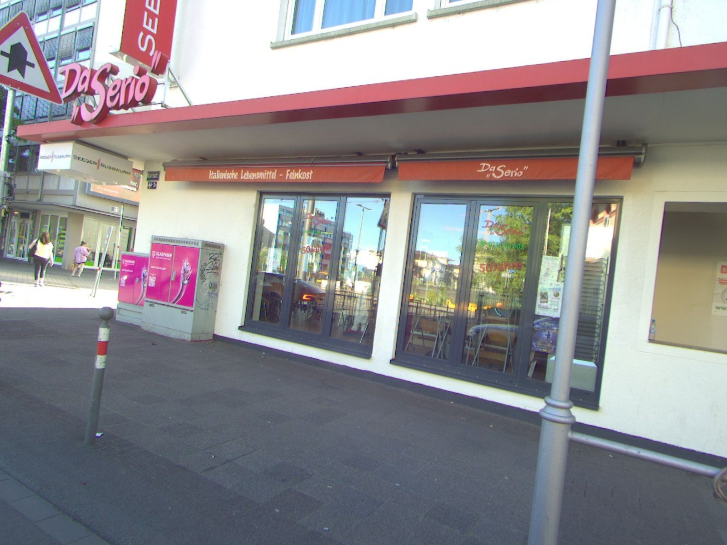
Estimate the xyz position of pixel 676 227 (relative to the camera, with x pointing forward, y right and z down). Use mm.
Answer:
(6539, 4596, -634)

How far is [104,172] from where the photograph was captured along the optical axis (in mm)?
9117

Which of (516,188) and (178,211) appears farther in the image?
(178,211)

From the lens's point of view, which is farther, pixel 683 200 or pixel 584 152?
pixel 683 200

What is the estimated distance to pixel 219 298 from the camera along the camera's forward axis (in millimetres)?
8233

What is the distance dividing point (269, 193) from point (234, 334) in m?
2.49

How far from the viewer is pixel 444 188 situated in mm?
6201

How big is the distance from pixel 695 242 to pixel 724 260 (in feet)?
1.38

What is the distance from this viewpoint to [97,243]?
1157 inches

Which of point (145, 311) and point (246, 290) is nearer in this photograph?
point (246, 290)

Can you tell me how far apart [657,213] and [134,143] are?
8.31 metres

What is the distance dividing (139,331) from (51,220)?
22.8 metres

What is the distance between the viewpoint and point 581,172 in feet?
6.62

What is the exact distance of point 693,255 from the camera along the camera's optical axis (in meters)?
6.40

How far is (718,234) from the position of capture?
20.6 feet

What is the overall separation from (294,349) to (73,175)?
5.79 metres

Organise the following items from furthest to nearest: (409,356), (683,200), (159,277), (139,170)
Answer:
1. (139,170)
2. (159,277)
3. (409,356)
4. (683,200)

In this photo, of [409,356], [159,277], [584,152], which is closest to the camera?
[584,152]

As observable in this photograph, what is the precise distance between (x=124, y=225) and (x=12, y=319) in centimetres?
2104

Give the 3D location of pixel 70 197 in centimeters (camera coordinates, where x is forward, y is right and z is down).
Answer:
(2513, -1620, -395)

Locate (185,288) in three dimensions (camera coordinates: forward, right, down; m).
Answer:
(7.95, -3.13, 0.28)

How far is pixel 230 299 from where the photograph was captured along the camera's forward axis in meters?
8.11

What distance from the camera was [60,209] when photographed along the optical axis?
75.9ft
